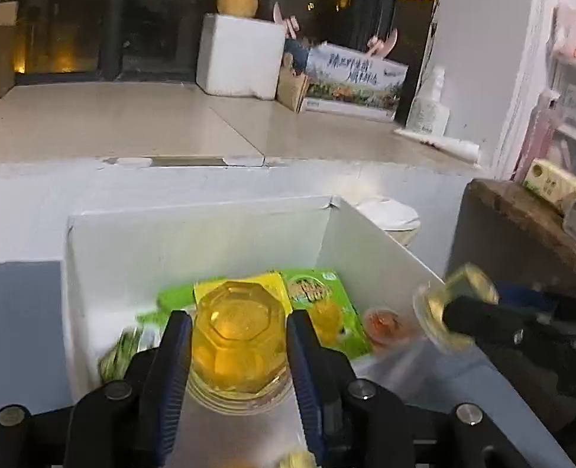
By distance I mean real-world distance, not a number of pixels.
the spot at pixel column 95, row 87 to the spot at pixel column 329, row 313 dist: 686 mm.
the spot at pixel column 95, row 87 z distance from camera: 667 mm.
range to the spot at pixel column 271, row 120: 626 mm.
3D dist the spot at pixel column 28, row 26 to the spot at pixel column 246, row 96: 574 mm.
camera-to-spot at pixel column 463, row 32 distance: 691 mm.
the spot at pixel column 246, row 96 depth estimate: 768 mm.
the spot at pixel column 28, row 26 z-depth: 595 mm.
